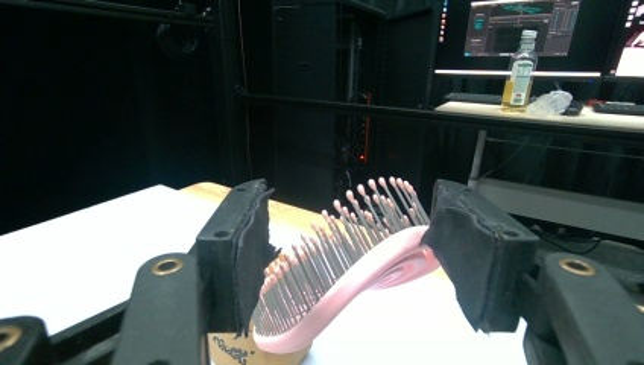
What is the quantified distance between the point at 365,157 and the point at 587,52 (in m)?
1.154

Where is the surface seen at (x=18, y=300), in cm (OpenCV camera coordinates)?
(-29.4, 11.5, 32.0)

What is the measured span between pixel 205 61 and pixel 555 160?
1537 mm

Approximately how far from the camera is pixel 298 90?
1558 mm

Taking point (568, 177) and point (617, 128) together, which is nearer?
point (617, 128)

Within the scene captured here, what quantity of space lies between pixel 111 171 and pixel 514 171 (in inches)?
65.11

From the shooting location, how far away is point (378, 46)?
1835mm

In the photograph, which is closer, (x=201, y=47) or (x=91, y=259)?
(x=91, y=259)

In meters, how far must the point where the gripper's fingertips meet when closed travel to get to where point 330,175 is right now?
1.558

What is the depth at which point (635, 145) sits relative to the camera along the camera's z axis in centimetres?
79.1

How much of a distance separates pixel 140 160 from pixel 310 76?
800 mm

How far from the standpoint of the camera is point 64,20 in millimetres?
959

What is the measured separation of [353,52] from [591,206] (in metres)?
1.348

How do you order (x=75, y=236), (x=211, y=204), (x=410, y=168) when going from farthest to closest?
(x=410, y=168), (x=211, y=204), (x=75, y=236)

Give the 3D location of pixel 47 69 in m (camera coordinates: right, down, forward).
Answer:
(-0.798, -0.330, 0.957)

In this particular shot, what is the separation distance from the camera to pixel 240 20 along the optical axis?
134.8 centimetres

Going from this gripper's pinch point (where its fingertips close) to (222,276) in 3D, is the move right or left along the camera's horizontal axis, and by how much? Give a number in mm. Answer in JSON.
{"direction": "left", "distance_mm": 30}

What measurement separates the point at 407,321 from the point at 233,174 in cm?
129.0

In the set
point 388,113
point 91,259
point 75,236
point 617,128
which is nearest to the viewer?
point 91,259

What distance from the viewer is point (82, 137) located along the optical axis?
1.078 metres

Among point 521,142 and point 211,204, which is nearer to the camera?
point 211,204

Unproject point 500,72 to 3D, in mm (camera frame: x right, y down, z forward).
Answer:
(728, -447, 1333)

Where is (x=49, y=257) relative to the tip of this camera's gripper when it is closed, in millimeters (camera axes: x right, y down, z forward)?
(-329, 82, 274)

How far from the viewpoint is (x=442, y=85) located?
5.048 ft

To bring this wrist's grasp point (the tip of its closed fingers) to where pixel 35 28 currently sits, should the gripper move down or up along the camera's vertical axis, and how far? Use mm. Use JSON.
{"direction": "up", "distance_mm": 434}

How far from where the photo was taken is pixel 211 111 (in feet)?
4.777

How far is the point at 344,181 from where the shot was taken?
6.280ft
